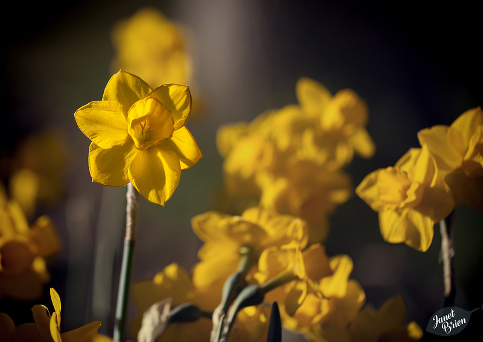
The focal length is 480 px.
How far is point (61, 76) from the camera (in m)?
0.390
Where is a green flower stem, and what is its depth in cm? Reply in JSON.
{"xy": [448, 260], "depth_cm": 28.1}
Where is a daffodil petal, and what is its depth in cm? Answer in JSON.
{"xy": [155, 174], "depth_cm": 25.2}
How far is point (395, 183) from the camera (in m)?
0.284
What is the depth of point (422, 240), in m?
0.284
